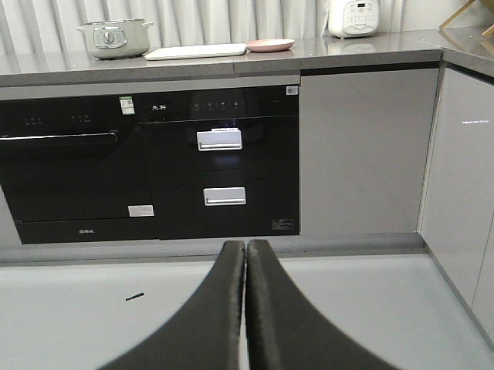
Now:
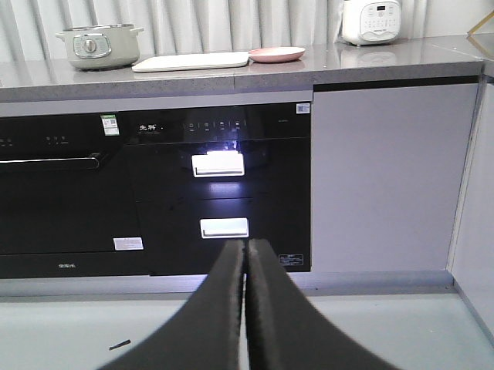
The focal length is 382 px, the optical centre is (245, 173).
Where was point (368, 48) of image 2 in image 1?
[351, 41]
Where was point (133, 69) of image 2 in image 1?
[146, 58]
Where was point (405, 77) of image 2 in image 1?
[377, 63]
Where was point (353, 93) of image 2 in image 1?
[334, 77]
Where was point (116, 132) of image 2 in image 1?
[132, 112]
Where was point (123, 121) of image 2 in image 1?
[138, 102]
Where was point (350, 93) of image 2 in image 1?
[331, 77]
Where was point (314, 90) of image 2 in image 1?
[301, 74]
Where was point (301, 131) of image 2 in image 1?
[291, 110]
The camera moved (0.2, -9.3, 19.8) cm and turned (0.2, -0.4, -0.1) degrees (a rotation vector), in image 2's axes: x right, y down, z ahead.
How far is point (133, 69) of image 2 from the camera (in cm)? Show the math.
Same point in image 1: (146, 58)
Lens distortion: small
Without the rotation = (146, 58) rotated by (-0.2, 0.4, 0.1) degrees = (149, 59)
Parallax in x = 149 - 133 = 16 px
Pixels from centre = 149 - 245 = -96 px
Depth = (focal length · move right - pixels from centre · move ahead) / parallax = (382 · 0.2 - (-96) · 19.8) / 16 = (76.4 - (-1900.8)) / 16 = 1977.2 / 16 = 123.6 cm
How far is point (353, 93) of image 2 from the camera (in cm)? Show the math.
Same point in image 1: (334, 77)
Lens distortion: small
Without the rotation = (334, 77) rotated by (-0.2, 0.4, 0.1) degrees = (337, 78)
Parallax in x = 337 - 353 = -16 px
Pixels from centre = 337 - 245 = 92 px
Depth = (focal length · move right - pixels from centre · move ahead) / parallax = (382 · 0.2 - 92 · 19.8) / (-16) = (76.4 - 1821.6) / (-16) = -1745.2 / (-16) = 109.1 cm
